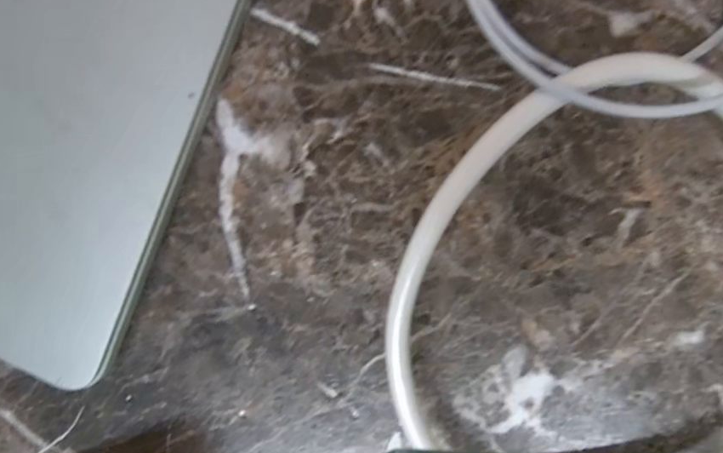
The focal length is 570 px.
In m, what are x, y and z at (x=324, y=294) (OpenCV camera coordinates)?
(-0.010, 0.021, 0.190)

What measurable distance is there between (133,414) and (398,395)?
97mm

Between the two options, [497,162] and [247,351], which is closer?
[497,162]

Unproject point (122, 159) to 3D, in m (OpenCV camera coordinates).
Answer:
(-0.068, -0.018, 0.183)

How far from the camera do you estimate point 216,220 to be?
0.194 m

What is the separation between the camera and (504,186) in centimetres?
17.4

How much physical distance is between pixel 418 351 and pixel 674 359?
0.273 ft

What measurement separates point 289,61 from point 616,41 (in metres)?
0.099

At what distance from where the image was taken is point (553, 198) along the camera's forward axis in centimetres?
17.2

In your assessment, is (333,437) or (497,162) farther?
(333,437)

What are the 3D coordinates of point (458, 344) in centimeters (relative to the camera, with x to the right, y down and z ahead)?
(3.3, 3.6, 18.4)

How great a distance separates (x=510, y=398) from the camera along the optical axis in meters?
0.183

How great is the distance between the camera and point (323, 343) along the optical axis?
0.193 metres

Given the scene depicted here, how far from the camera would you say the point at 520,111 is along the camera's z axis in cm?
15.0

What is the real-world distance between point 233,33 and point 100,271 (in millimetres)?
79

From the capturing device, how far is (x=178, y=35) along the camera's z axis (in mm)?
174

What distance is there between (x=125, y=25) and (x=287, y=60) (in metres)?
0.045

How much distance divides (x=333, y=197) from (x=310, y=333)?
0.043 metres

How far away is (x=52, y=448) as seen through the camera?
0.713ft

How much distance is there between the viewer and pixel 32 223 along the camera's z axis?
0.191 meters
